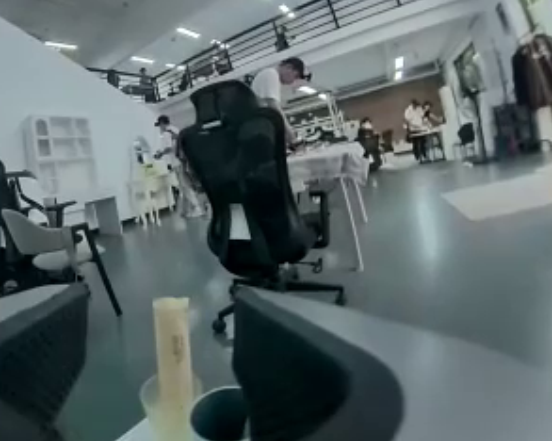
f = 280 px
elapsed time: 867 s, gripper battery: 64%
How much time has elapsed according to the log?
The elapsed time is 867 s.
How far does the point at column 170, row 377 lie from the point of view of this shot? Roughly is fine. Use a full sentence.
The distance between the camera and the point at column 170, row 377 comes out to 1 ft.
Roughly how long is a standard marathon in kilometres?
About 42 kilometres
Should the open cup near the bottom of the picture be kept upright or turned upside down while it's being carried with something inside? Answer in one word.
Upright
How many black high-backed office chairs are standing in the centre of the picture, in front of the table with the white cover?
There is one black high-backed office chair there.
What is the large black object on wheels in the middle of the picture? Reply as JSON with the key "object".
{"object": "office chair"}
